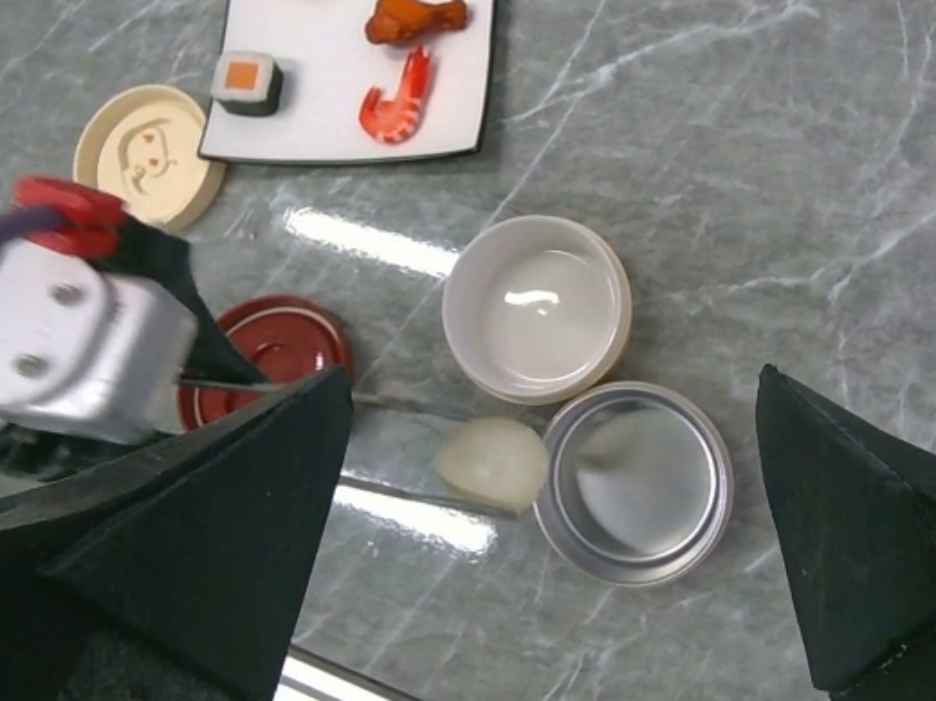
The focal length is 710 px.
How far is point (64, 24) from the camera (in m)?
0.586
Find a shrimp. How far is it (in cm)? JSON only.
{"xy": [390, 121], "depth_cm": 49.7}
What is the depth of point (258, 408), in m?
0.116
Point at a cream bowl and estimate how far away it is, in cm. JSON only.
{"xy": [538, 300], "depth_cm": 46.5}
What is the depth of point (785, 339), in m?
0.450
